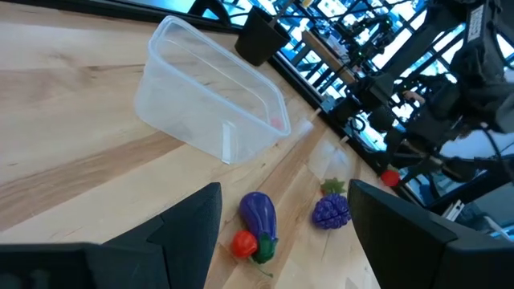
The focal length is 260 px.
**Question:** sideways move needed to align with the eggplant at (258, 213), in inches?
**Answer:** Left 0.5 in.

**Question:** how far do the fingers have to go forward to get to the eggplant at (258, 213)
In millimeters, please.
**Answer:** 137 mm.

